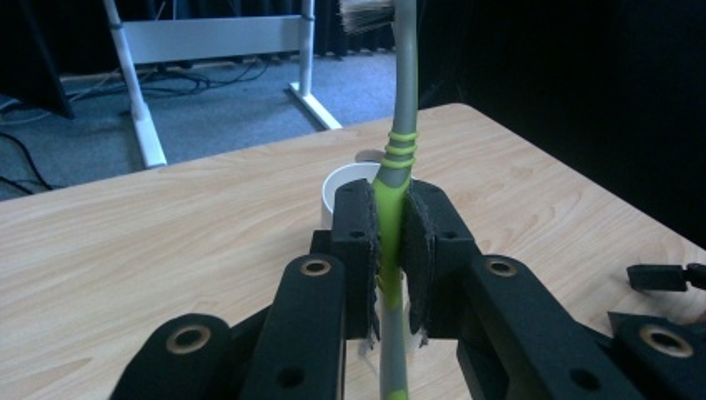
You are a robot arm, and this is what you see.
[INFO] depth margin point <275, 69> over point <187, 154>: 71 cm
[INFO] estimated depth of point <505, 279>: 7 cm
[INFO] which farther point <295, 130> vs point <487, 34>: Point <295, 130>
[INFO] point <242, 129> distance from lens: 159 cm
[INFO] point <227, 264> distance to camera: 31 cm
